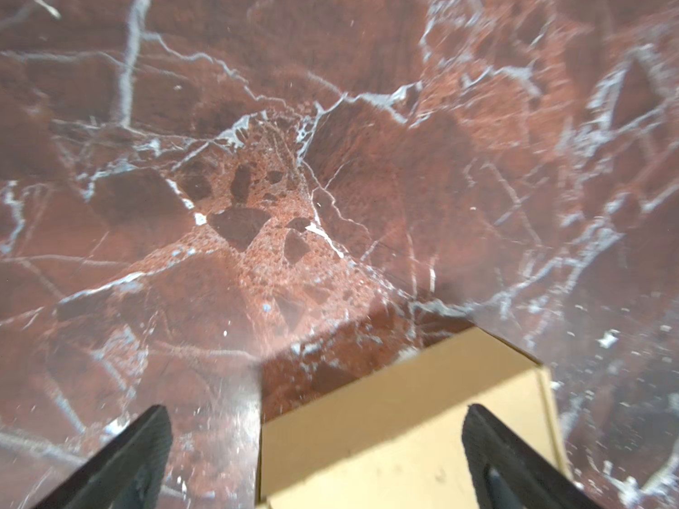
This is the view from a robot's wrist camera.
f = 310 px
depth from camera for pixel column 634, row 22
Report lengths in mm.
205 millimetres
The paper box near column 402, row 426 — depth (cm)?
15.3 centimetres
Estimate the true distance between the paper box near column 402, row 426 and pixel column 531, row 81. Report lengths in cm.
20.1 centimetres
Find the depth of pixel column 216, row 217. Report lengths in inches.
6.4 inches
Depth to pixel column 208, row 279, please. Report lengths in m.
0.166 metres
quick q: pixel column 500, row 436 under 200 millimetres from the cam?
yes
